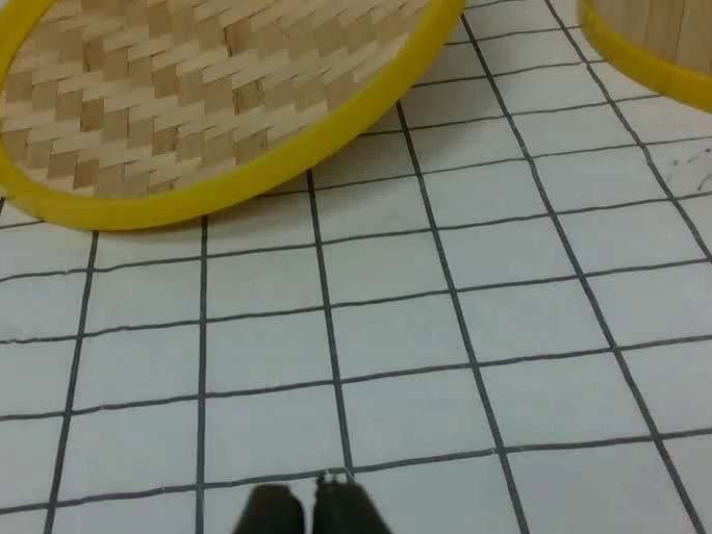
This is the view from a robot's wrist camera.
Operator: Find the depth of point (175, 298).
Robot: Around 354 millimeters.
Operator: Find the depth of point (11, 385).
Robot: Around 321 millimeters.
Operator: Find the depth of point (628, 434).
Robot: Around 295 millimeters.
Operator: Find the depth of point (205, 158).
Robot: Around 403 millimeters.
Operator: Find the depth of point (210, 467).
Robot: Around 290 millimeters.
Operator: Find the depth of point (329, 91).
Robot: Around 400 millimeters.
